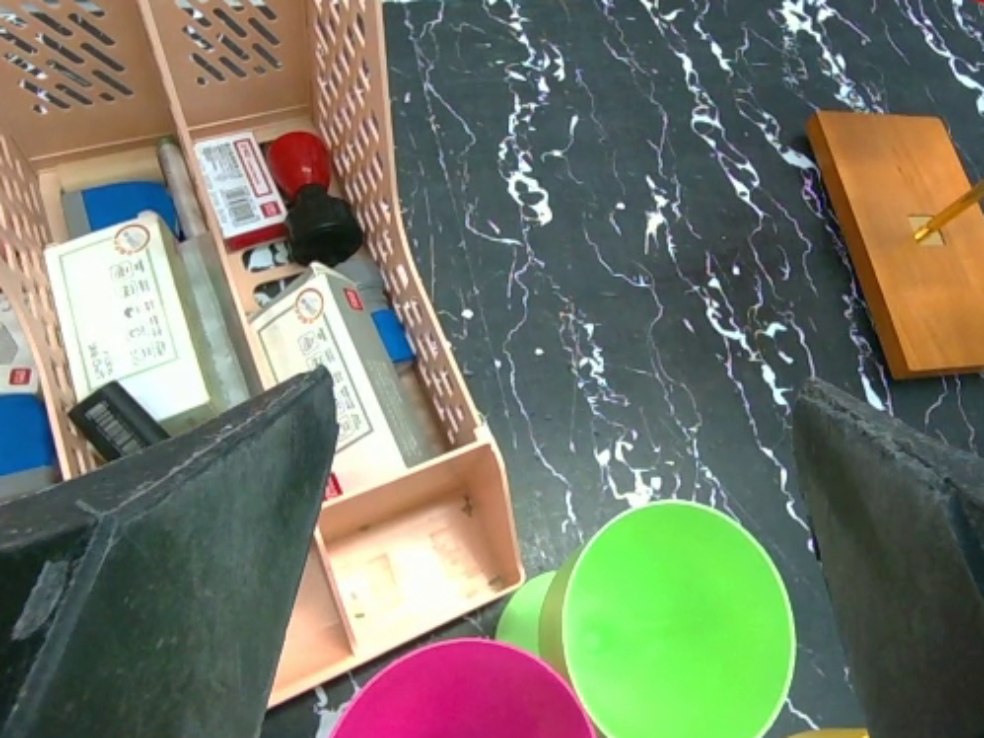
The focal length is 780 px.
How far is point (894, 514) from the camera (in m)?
0.10
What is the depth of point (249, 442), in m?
0.11
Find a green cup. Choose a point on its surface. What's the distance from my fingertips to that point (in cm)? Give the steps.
Where the fingertips would meet: pixel (559, 397), depth ≈ 14.9 cm
Green cup: pixel (665, 620), depth ≈ 28.7 cm
Ahead = object depth - fingertip depth = 28.7 - 14.9 = 13.8 cm
Right of the fingertips ≈ 3.8 cm
Down from the fingertips ≈ 10.1 cm
Straight-line distance = √(ahead² + right² + down²) = √(13.8² + 3.8² + 10.1²) = 17.5 cm
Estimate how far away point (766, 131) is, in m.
0.60
